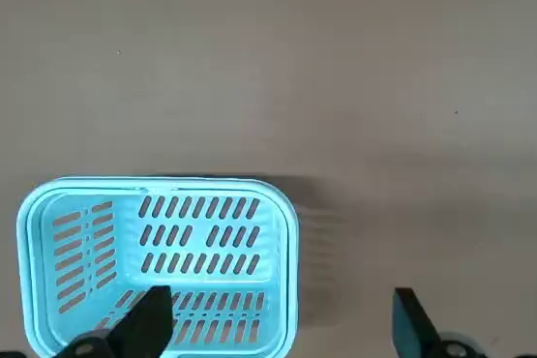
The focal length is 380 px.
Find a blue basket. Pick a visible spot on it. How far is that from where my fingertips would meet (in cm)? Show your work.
Where the fingertips would meet: pixel (284, 293), depth ≈ 15.6 cm
Blue basket: pixel (284, 273), depth ≈ 43.7 cm
Forward = object depth − fingertip depth = 43.7 − 15.6 = 28.1 cm
Right of the fingertips ≈ -1.5 cm
Down from the fingertips ≈ 6.8 cm
Straight-line distance = √(forward² + right² + down²) = √(28.1² + (-1.5)² + 6.8²) = 28.9 cm
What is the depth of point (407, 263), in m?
0.619
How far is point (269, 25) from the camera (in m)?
0.571
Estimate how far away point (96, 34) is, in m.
0.572
